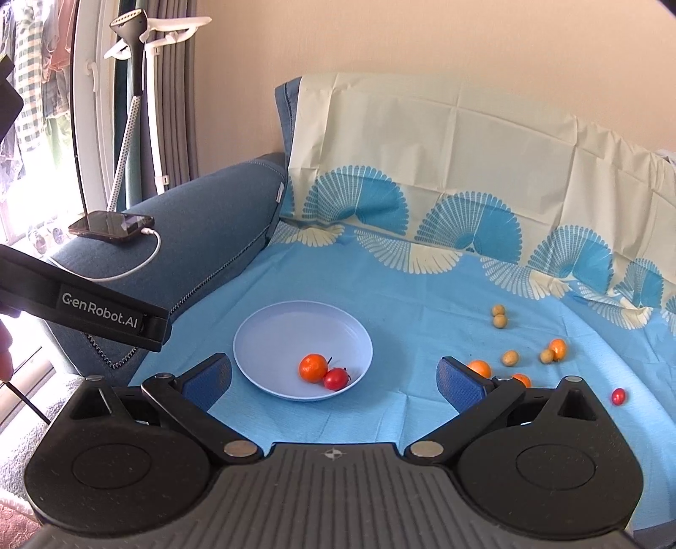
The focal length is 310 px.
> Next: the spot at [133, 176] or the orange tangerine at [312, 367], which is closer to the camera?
the orange tangerine at [312, 367]
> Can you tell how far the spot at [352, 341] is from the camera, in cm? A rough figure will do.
47 cm
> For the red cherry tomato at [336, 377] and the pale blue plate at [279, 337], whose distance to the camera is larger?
the pale blue plate
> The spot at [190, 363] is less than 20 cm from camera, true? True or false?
false
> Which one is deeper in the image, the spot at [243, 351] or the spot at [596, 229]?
the spot at [596, 229]
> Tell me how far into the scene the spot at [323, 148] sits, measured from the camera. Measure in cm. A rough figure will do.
72 cm
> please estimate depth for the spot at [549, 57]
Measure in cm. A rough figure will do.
53 cm
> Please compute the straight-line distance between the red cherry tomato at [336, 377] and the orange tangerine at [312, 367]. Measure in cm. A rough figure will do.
3 cm
